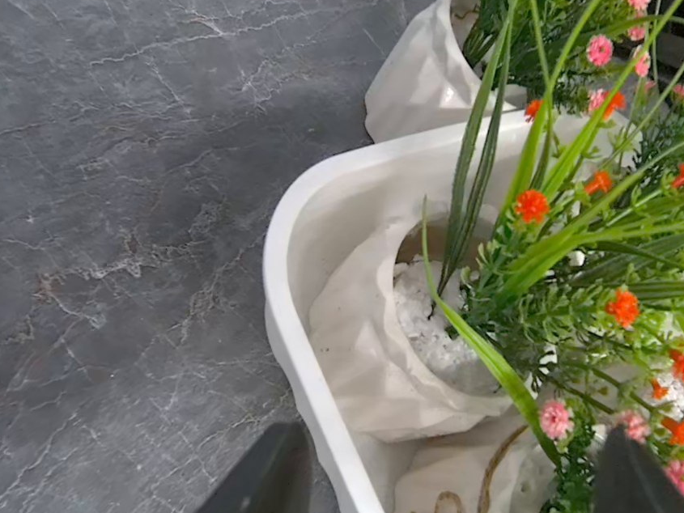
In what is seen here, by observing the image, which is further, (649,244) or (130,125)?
(130,125)

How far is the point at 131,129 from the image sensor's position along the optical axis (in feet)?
1.001

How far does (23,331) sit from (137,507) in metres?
0.081

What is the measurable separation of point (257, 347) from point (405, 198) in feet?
0.324

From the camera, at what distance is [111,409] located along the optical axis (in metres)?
0.232

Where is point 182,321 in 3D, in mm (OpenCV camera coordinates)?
(-72, 29, 263)

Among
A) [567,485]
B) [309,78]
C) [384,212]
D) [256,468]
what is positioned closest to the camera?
[256,468]

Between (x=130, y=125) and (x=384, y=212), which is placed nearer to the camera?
(x=384, y=212)

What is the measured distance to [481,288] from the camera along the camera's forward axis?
0.204 metres

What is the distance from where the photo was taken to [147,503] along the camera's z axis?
219 millimetres

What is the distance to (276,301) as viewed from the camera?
212 mm

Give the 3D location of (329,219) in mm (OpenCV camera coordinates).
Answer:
(-4, -14, 239)

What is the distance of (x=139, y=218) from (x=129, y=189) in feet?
0.052

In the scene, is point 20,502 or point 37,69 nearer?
point 20,502

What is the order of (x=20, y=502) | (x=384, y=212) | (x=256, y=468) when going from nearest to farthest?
1. (x=256, y=468)
2. (x=20, y=502)
3. (x=384, y=212)

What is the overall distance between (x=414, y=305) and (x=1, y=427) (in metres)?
0.163

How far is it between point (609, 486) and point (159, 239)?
0.242 meters

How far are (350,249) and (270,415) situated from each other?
81mm

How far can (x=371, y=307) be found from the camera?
224 millimetres

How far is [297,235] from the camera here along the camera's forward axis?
0.732 ft

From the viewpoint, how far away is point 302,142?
0.350m

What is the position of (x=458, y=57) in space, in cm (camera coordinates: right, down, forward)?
(6.3, -9.8, 28.9)

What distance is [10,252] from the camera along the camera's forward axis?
249 mm
